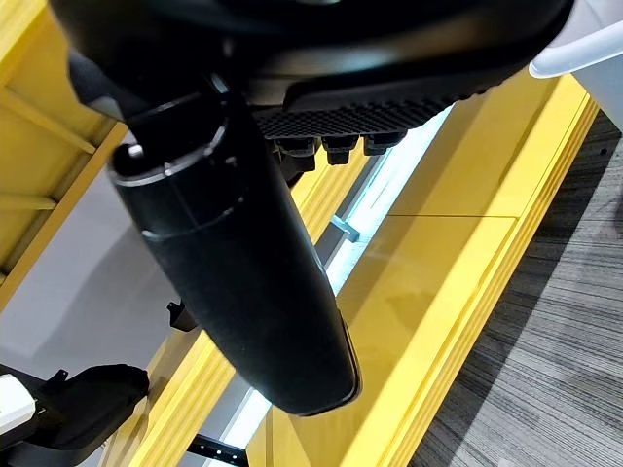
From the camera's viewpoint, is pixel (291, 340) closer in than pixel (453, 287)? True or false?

true

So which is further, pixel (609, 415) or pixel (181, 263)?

pixel (609, 415)

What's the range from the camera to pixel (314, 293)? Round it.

roughly 0.07 meters

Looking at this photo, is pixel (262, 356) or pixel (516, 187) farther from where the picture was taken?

pixel (516, 187)

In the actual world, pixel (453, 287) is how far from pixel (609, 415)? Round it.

roughly 0.34 meters

